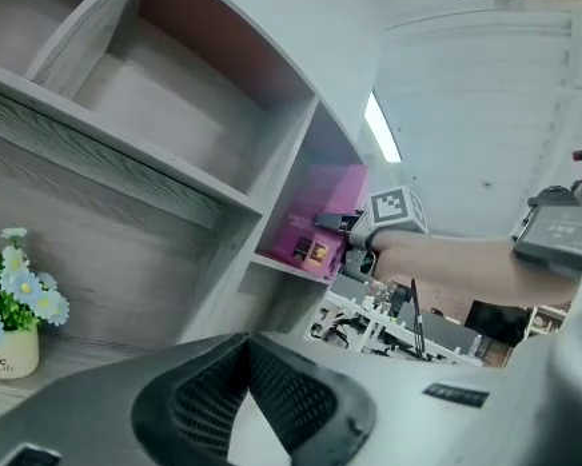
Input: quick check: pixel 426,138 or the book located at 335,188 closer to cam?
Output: I'd say the book located at 335,188.
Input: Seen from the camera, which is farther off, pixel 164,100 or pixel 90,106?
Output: That would be pixel 164,100.
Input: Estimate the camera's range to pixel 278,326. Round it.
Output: That's 51 cm.
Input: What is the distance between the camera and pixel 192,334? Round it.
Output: I'd estimate 29 cm.
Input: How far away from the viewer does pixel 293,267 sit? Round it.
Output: Approximately 36 cm.
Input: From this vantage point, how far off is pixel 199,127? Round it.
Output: I'd estimate 30 cm.
